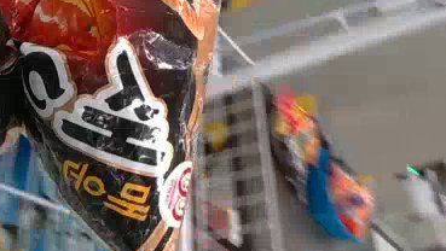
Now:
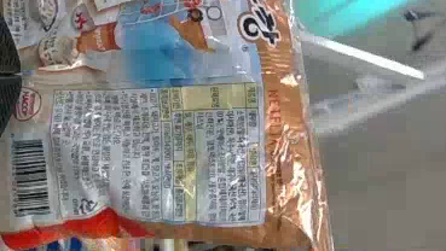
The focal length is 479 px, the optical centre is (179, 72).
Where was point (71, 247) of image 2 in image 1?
hidden
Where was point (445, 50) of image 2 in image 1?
out of view
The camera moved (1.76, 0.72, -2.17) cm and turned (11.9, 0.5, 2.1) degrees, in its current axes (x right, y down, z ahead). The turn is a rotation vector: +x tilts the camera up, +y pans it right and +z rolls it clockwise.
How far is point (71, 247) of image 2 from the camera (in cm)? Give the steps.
Same point in image 1: hidden, so can't triangulate
Depth by eye ≈ 44.4 cm
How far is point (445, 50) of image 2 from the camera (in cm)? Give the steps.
Same point in image 1: out of view, so can't triangulate
Depth by eye ≈ 165.0 cm
